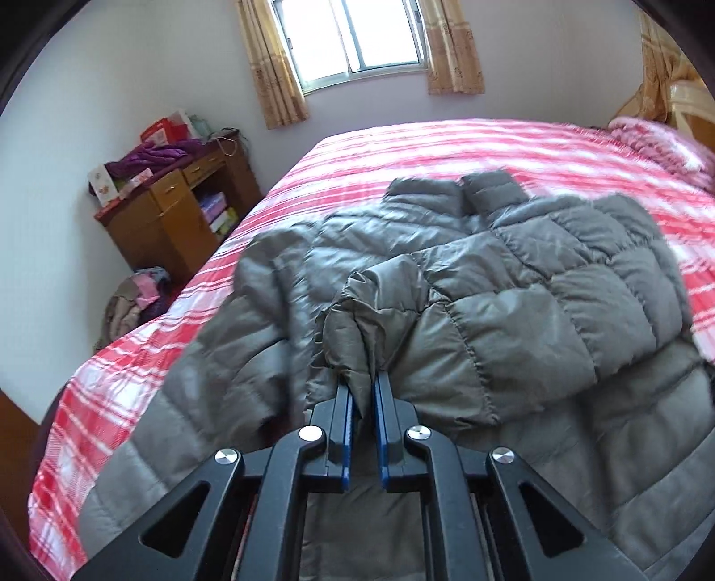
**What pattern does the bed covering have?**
It has a red and white striped, plaid-like pattern.

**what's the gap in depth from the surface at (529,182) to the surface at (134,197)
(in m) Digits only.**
0.579

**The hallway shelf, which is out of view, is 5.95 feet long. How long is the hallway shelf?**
The hallway shelf is 5.95 feet long.

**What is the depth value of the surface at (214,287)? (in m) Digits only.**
0.370

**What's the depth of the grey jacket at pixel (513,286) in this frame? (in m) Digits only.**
0.151

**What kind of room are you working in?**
It looks like a bedroom, with a large bed in front of a window.

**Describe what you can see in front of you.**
A grey quilted jacket is spread out on a bed, and my two gripper fingers are at its near side with the fabric bunched up by their tips. Behind the bed is a window with patterned curtains, and to the left stands a brown wooden cabinet with assorted items piled on top. Some clothes are heaped beside the cabinet.

